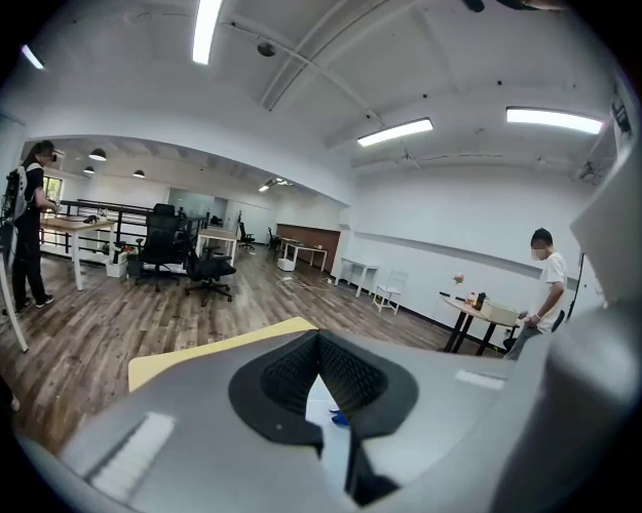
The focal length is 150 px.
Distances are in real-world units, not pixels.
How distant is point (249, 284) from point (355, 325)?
1.935m

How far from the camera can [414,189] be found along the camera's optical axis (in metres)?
2.940

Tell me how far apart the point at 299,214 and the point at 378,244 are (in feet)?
11.231

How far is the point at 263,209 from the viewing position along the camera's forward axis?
5243 millimetres

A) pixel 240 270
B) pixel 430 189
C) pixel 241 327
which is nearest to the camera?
pixel 241 327

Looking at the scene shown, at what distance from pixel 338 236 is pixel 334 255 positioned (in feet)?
2.043

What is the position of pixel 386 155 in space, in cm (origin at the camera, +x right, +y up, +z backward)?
(150.4, 229.5, -299.7)

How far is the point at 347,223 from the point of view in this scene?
4106 millimetres

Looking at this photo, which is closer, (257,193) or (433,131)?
(433,131)

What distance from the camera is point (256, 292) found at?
2.388 metres

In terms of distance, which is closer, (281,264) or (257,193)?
(281,264)

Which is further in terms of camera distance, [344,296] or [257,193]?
[257,193]

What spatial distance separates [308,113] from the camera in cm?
235.4

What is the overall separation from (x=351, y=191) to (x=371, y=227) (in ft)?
3.807

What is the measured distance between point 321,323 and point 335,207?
386.8 cm

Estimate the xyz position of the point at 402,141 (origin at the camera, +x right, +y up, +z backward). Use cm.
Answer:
(142.2, 200.4, -214.1)

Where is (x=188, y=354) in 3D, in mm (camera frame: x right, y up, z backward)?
(-341, -257, -286)

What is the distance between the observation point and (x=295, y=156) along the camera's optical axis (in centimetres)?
283.8

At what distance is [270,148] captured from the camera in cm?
249.6

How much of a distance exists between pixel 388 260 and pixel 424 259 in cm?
80.4

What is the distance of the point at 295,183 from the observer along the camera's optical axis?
303.9 centimetres

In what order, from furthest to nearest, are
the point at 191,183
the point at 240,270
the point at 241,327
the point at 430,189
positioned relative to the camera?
the point at 191,183, the point at 240,270, the point at 430,189, the point at 241,327

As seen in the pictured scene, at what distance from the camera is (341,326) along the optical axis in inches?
78.27
